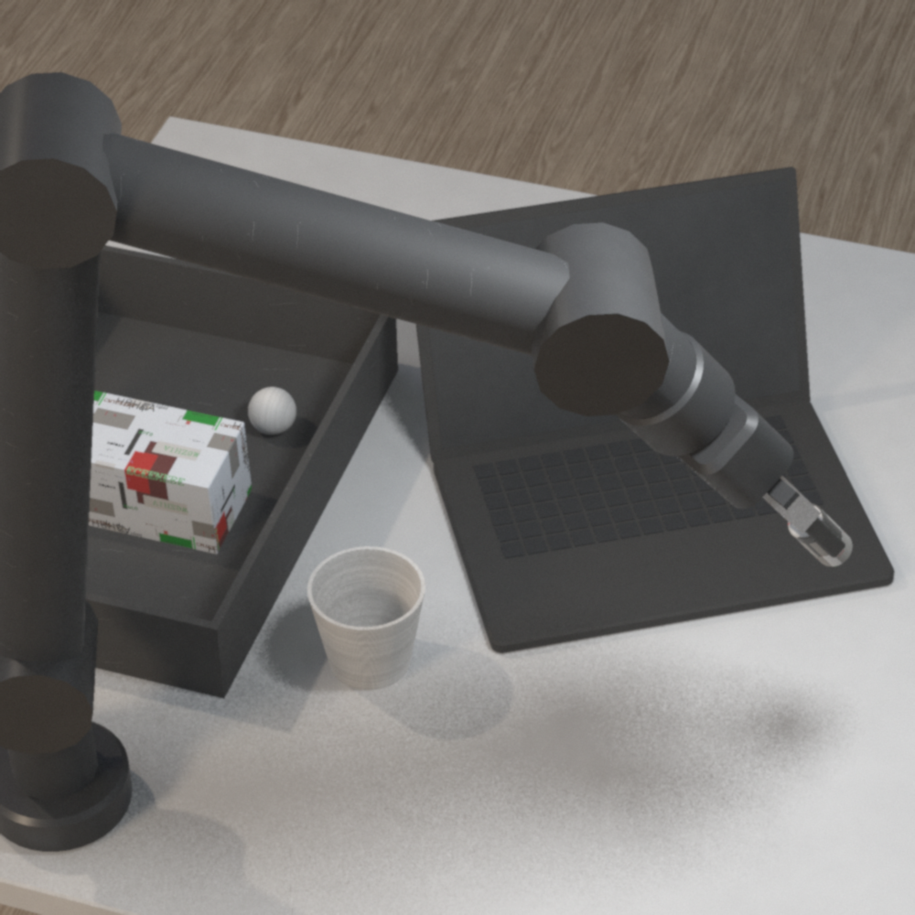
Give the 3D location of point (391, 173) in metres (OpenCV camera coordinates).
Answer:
(-0.062, -0.267, 2.502)

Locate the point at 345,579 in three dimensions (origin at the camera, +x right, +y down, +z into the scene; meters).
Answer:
(-0.085, 0.093, 2.025)

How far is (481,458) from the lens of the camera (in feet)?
7.178

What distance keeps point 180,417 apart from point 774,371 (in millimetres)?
496

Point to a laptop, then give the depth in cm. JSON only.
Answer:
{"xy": [598, 492], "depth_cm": 215.6}

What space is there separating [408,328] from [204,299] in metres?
0.180

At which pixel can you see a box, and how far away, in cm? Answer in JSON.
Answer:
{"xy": [166, 472], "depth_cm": 208.3}

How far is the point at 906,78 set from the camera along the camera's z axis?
12.565ft

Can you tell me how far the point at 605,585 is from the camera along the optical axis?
2.078 m

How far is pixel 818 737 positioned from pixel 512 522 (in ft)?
1.031

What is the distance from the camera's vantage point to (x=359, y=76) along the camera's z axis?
385.3cm

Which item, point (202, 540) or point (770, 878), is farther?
point (202, 540)

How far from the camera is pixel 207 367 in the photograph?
2293 millimetres

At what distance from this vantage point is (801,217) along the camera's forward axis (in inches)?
141.34

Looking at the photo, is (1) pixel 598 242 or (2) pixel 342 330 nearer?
(1) pixel 598 242

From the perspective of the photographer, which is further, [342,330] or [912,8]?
[912,8]

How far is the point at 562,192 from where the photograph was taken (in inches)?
97.48

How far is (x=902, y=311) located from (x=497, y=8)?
69.21 inches

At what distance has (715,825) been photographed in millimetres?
1913
